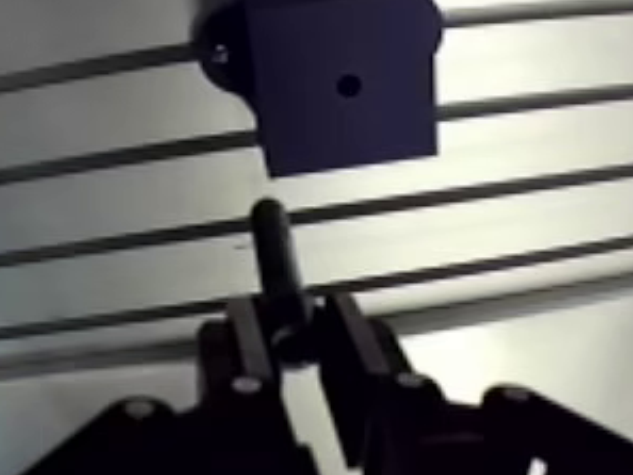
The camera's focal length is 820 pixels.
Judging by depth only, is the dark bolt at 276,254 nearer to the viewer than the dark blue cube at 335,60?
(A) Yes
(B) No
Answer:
(A) Yes
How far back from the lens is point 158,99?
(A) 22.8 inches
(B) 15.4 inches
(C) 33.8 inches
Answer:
(B) 15.4 inches
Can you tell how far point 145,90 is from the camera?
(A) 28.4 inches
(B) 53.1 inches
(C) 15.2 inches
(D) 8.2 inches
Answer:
(C) 15.2 inches
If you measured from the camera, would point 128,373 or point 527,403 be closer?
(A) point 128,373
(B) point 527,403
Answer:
(B) point 527,403
